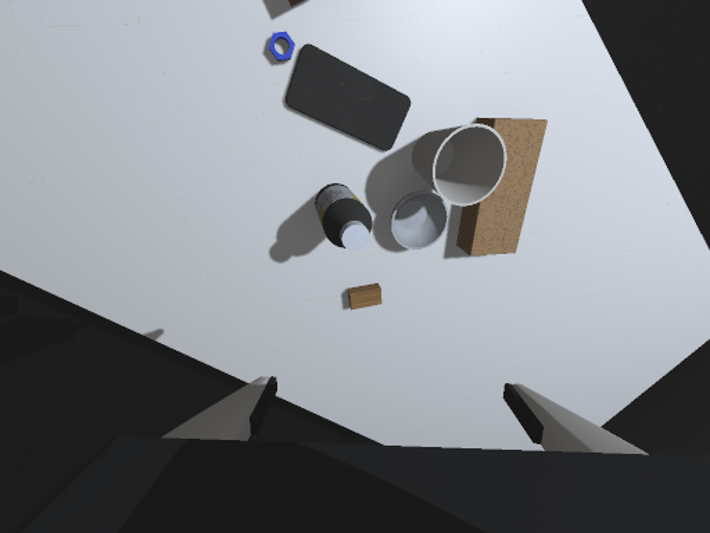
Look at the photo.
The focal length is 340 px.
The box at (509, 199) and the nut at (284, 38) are 35.4 cm apart.
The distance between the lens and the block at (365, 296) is 53.5 cm.
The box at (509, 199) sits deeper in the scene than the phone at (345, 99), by 6.3 cm.
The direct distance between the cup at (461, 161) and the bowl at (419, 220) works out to 10.0 cm.
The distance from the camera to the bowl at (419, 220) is 51.7 cm.
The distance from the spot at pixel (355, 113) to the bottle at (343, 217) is 15.3 cm.
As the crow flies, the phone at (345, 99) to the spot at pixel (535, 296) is 48.8 cm.
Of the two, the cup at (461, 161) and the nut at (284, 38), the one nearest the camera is the nut.
